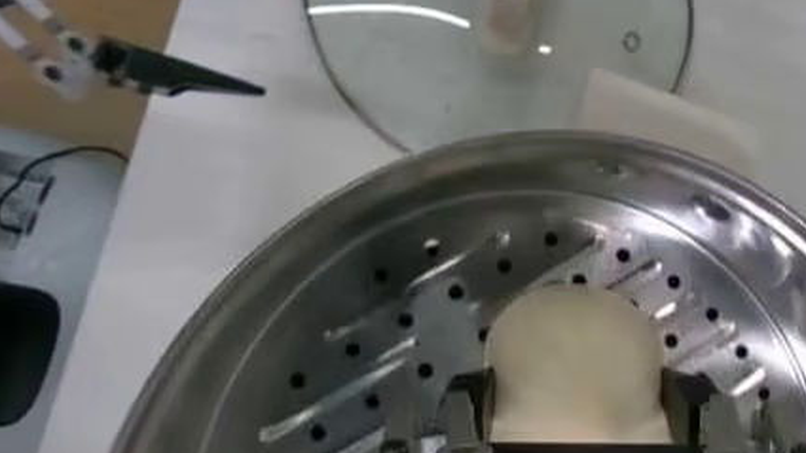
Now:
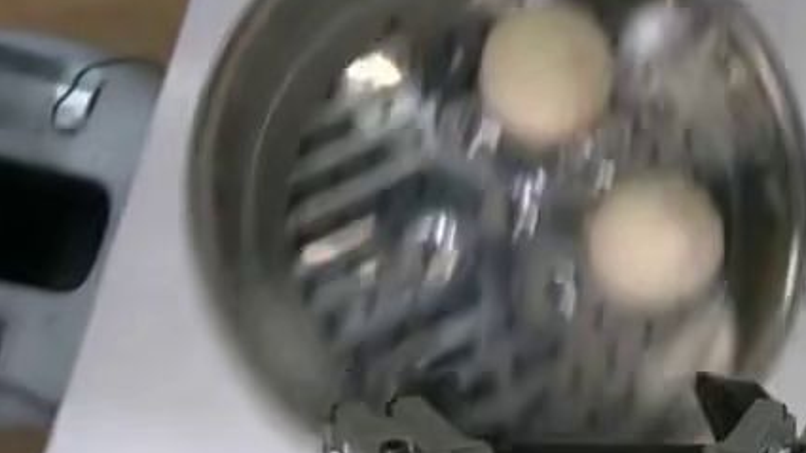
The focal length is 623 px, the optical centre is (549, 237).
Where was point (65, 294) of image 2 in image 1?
[3, 427]
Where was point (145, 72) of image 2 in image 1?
[104, 164]
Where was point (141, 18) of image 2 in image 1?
[103, 88]
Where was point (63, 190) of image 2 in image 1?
[5, 306]
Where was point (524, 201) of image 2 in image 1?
out of view
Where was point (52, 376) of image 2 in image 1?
out of view
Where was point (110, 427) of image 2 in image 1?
out of view
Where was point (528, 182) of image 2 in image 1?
out of view
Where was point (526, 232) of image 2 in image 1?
out of view
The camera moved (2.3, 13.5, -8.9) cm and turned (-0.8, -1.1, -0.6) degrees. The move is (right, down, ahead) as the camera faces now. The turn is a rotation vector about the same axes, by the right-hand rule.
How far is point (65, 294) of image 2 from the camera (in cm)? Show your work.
Same point in image 1: (3, 427)
Lens distortion: small
Without the rotation = (3, 427) rotated by (0.8, 1.1, 0.6) degrees = (24, 409)
Shift in y = 409 - 294 = 115 px
Pixels from centre = 409 - 237 = 172 px
Depth = (focal length * move down - pixels from centre * move ahead) / shift = (623 * 13.5 - 172 * (-8.9)) / 115 = (8410.5 - (-1530.8)) / 115 = 9941.3 / 115 = 86.4 cm
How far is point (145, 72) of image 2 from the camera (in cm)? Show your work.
Same point in image 1: (104, 164)
Lens distortion: small
Without the rotation = (104, 164) rotated by (0.8, 1.1, 0.6) degrees = (122, 152)
Shift in y = 152 - 72 = 80 px
Pixels from centre = 152 - 237 = -85 px
Depth = (focal length * move down - pixels from centre * move ahead) / shift = (623 * 13.5 - (-85) * (-8.9)) / 80 = (8410.5 - 756.5) / 80 = 7654 / 80 = 95.7 cm
